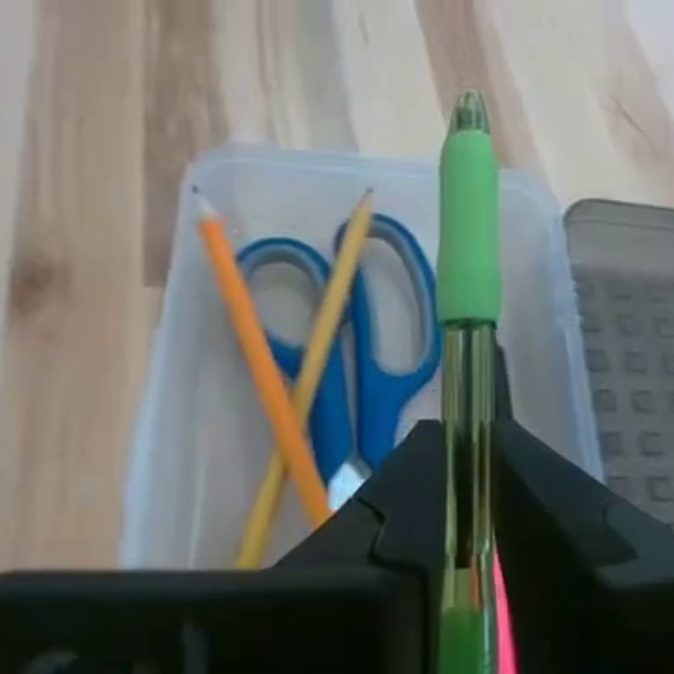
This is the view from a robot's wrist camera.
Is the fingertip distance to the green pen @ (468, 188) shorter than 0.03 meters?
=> No.
